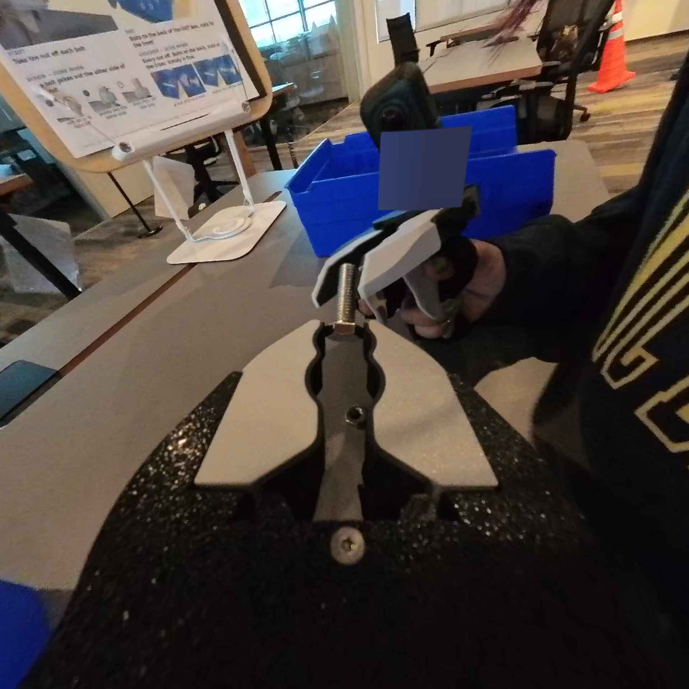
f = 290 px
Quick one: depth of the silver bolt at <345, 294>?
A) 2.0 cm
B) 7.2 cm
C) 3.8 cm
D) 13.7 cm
D)
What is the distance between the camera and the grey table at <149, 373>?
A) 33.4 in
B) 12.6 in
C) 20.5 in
B)
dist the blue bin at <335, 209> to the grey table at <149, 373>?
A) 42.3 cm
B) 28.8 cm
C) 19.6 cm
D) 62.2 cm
B)
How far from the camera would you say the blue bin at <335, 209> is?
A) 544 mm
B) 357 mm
B)
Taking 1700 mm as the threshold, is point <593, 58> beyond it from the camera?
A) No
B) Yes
B)
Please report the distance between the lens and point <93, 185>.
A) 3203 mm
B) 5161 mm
A)
